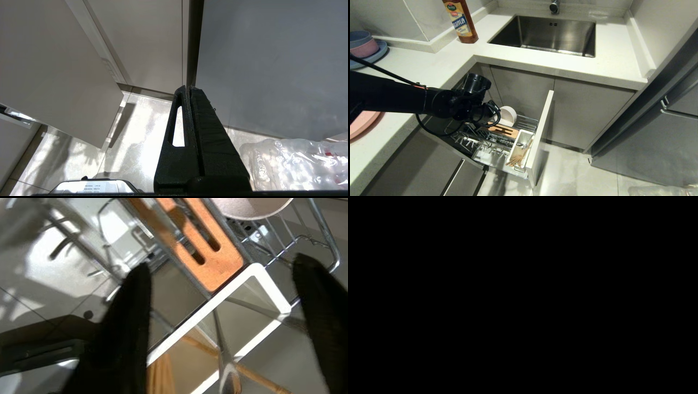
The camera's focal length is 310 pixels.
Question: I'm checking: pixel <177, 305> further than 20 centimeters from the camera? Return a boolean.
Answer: true

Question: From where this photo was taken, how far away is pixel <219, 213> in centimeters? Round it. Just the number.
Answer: 24

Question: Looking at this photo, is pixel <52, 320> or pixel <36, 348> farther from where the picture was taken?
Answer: pixel <52, 320>

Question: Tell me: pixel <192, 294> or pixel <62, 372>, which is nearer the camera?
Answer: pixel <192, 294>

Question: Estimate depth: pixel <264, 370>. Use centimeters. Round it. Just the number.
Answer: 31

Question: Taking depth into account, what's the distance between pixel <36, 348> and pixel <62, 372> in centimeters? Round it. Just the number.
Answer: 9

